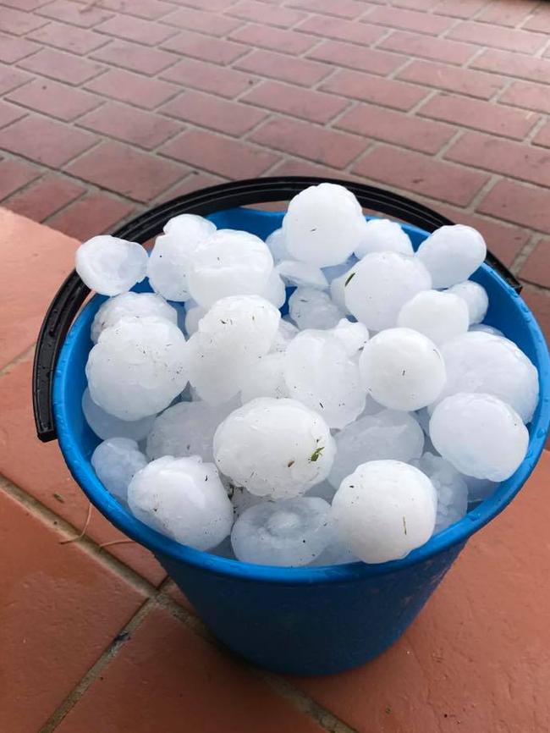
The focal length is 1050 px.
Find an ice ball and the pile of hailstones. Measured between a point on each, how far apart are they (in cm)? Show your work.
Ice ball: pixel (274, 448), depth: about 55.4 cm
Pile of hailstones: pixel (303, 383), depth: about 60.0 cm
Gap across the image: about 3.7 cm
Depth gap = 60.0 - 55.4 = 4.6 cm
Distance = sqrt(gap across the image^2 + depth gap^2) = sqrt(3.7^2 + 4.6^2) = 5.9 cm
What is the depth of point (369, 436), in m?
0.61
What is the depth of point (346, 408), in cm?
61.0
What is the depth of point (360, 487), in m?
0.55
